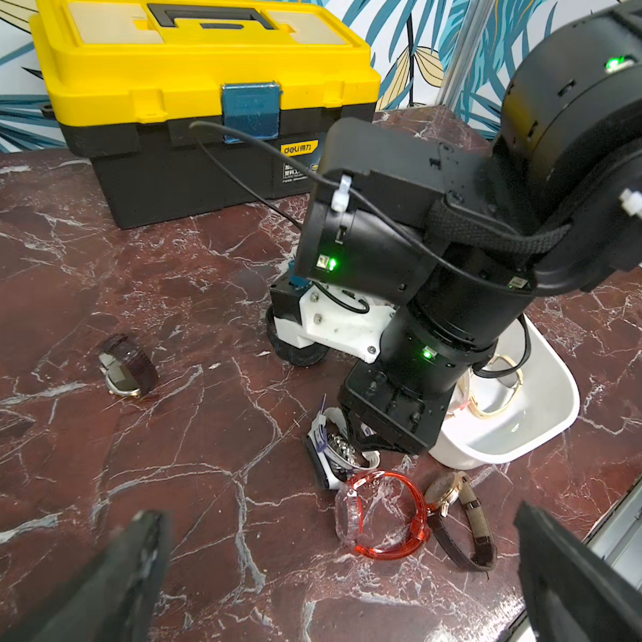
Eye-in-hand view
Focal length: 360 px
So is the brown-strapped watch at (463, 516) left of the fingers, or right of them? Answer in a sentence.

In the photo, the brown-strapped watch at (463, 516) is found to the right of the gripper.

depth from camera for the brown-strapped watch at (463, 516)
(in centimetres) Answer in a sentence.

The image puts the brown-strapped watch at (463, 516) at a depth of 32.5 cm.

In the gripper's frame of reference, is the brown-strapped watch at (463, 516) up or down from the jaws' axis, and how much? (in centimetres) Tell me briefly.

The gripper should go 20.7 cm down.

